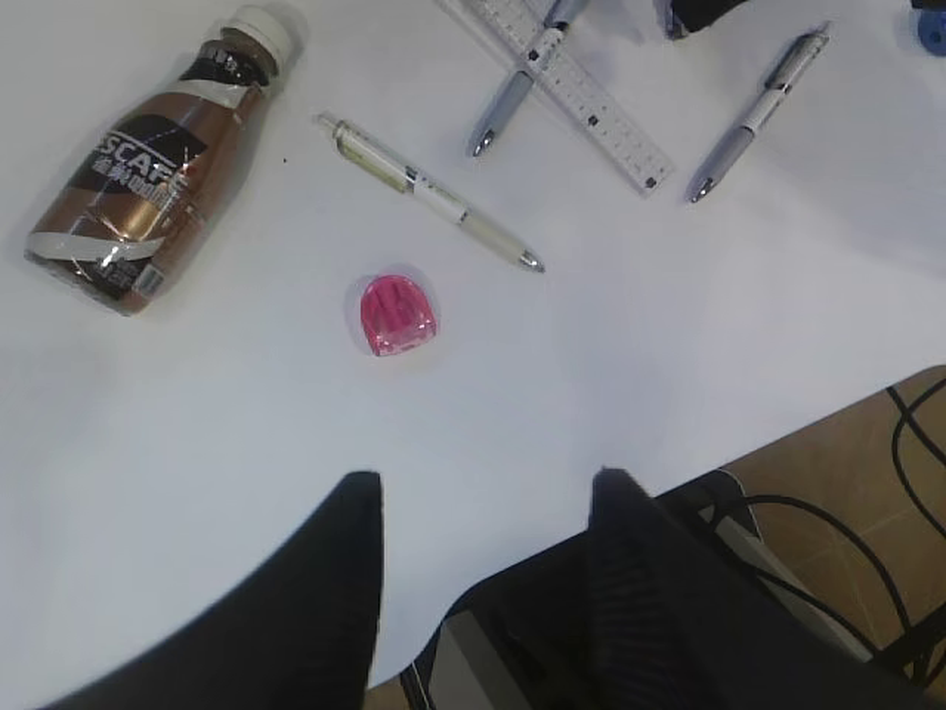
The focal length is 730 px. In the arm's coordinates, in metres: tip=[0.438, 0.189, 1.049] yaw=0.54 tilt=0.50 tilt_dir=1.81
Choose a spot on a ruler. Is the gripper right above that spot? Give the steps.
Ruler: at (513, 22)
Where the gripper would land: (399, 443)
Offset right in the picture ≈ 0.061 m
Offset up in the picture ≈ 0.241 m
Picture right, in the arm's axes = (cos(yaw), sin(yaw)) = (cos(0.54), sin(0.54)) = (0.858, 0.514)
Picture up, in the arm's axes = (-sin(yaw), cos(yaw)) = (-0.514, 0.858)
Move = offset right × picture right + offset up × picture up = 0.061 × (0.858, 0.514) + 0.241 × (-0.514, 0.858) = (-0.072, 0.238) m
New position = tip + move = (0.438, 0.189) + (-0.072, 0.238) = (0.366, 0.427) m
Length of the move = √((-0.072)² + 0.238²) = 0.249 m
Lined up (within 0.02 m)? 0.249 ≥ 0.02, so no
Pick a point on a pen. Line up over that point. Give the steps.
Pen: at (365, 151)
Where the gripper would land: (399, 443)
Offset right in the picture ≈ -0.022 m
Offset up in the picture ≈ 0.159 m
Picture right, in the arm's axes = (cos(yaw), sin(yaw)) = (cos(0.54), sin(0.54)) = (0.858, 0.514)
Picture up, in the arm's axes = (-sin(yaw), cos(yaw)) = (-0.514, 0.858)
Move = offset right × picture right + offset up × picture up = -0.022 × (0.858, 0.514) + 0.159 × (-0.514, 0.858) = (-0.101, 0.125) m
New position = tip + move = (0.438, 0.189) + (-0.101, 0.125) = (0.337, 0.314) m
Length of the move = √((-0.101)² + 0.125²) = 0.161 m
Lined up to begin with (within 0.02 m)? 0.161 ≥ 0.02, so no
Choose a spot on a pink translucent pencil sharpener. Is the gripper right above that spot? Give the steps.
Pink translucent pencil sharpener: at (399, 321)
Where the gripper would land: (399, 443)
Offset right in the picture ≈ -0.002 m
Offset up in the picture ≈ 0.064 m
Picture right, in the arm's axes = (cos(yaw), sin(yaw)) = (cos(0.54), sin(0.54)) = (0.858, 0.514)
Picture up, in the arm's axes = (-sin(yaw), cos(yaw)) = (-0.514, 0.858)
Move = offset right × picture right + offset up × picture up = -0.002 × (0.858, 0.514) + 0.064 × (-0.514, 0.858) = (-0.035, 0.054) m
New position = tip + move = (0.438, 0.189) + (-0.035, 0.054) = (0.403, 0.243) m
Length of the move = √((-0.035)² + 0.054²) = 0.064 m
Lined up (within 0.02 m)? 0.064 ≥ 0.02, so no
